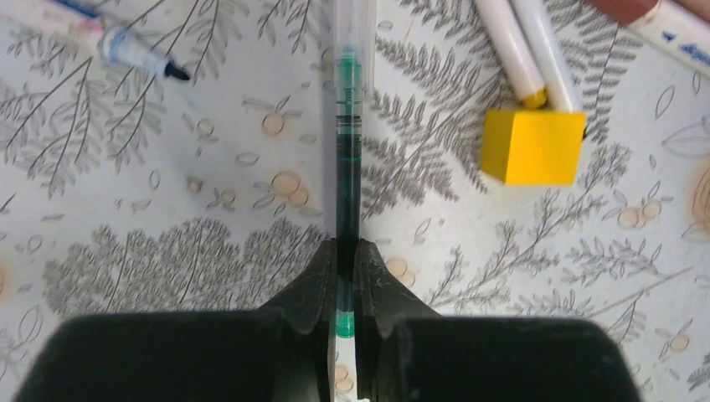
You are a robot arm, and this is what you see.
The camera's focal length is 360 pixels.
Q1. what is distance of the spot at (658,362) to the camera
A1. approximately 0.180 m

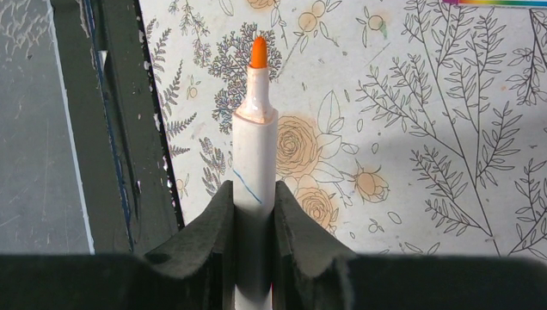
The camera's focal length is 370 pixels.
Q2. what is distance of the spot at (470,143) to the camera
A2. approximately 0.188 m

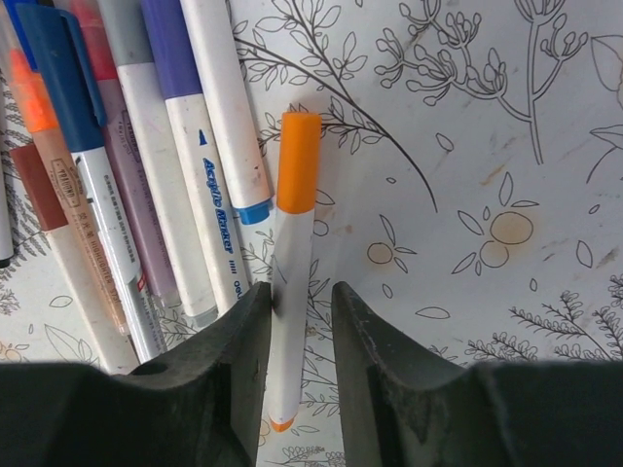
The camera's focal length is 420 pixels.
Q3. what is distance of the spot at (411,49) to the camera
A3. approximately 0.122 m

